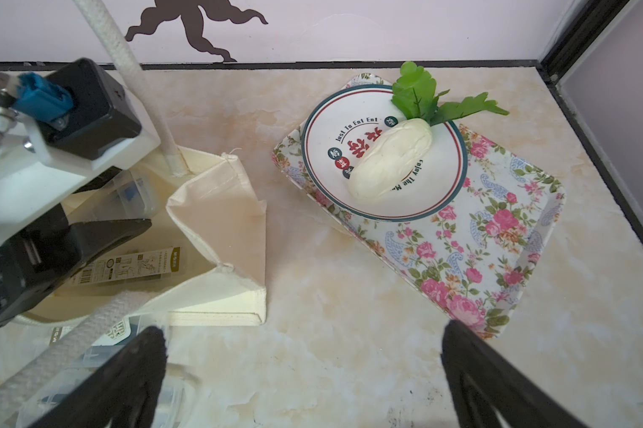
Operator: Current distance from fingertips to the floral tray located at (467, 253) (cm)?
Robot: around 28.0 cm
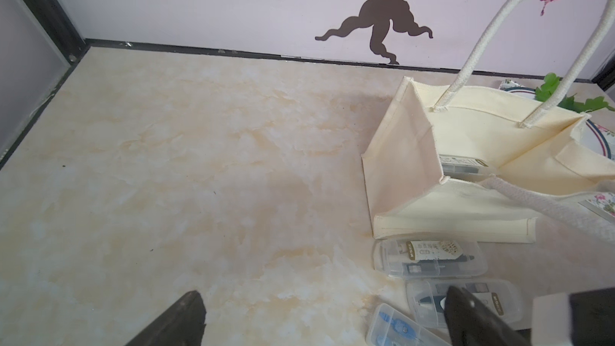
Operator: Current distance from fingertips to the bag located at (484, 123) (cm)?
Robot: around 33.1 cm
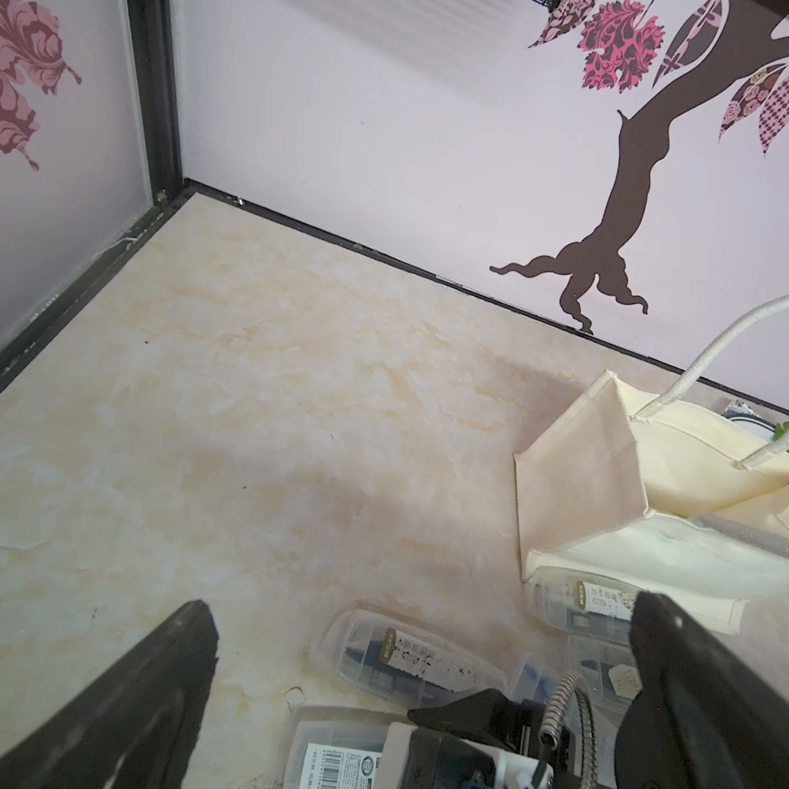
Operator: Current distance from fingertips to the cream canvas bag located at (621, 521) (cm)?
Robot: around 26.4 cm
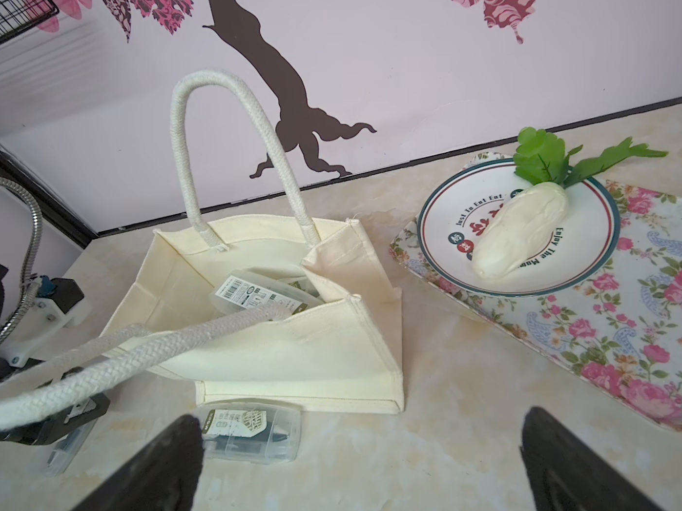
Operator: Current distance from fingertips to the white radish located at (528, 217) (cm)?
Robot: around 29.1 cm
